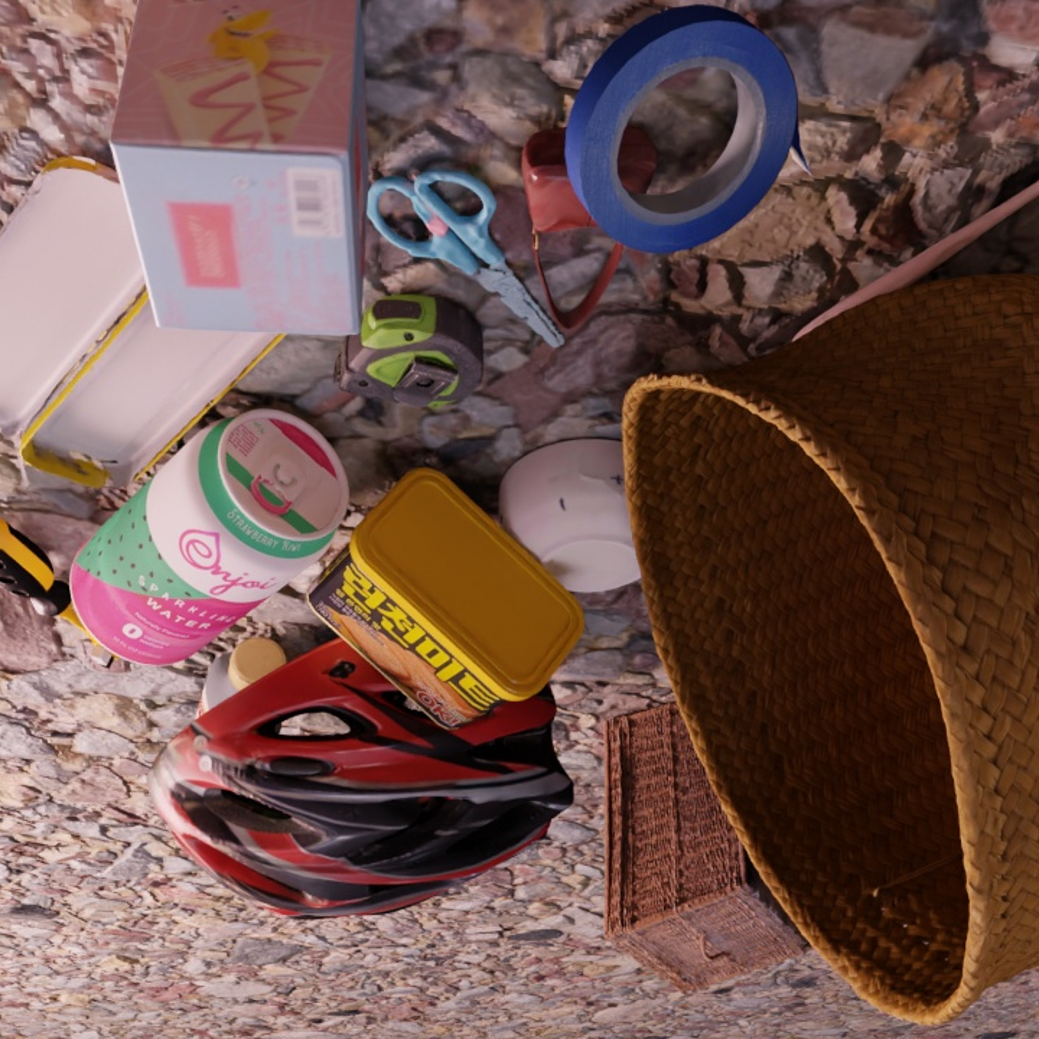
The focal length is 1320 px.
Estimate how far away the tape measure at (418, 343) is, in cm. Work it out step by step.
Opposite edges: (339, 355), (484, 355)
True span across the view: about 6.9 cm
Apparent span = 484 - 339 = 145 px
Depth = focal length * true span / apparent span = 1320 * 6.9 / 145 = 62.8 cm
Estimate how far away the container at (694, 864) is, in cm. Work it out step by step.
Opposite edges: (607, 722), (745, 974)
True span across the view: about 21.6 cm
Apparent span = sqrt((745 - 607)^2 + (974 - 722)^2) = 287 px
Depth = focal length * true span / apparent span = 1320 * 21.6 / 287 = 99.3 cm
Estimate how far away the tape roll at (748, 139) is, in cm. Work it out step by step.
Opposite edges: (684, 6), (683, 251)
True span across the view: about 9.5 cm
Apparent span = sqrt((684 - 683)^2 + (251 - 6)^2) = 245 px
Depth = focal length * true span / apparent span = 1320 * 9.5 / 245 = 51.2 cm
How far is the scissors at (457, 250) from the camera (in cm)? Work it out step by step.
Opposite edges: (366, 210), (563, 337)
True span across the view: about 10.7 cm
Apparent span = sqrt((563 - 366)^2 + (337 - 210)^2) = 234 px
Depth = focal length * true span / apparent span = 1320 * 10.7 / 234 = 60.4 cm
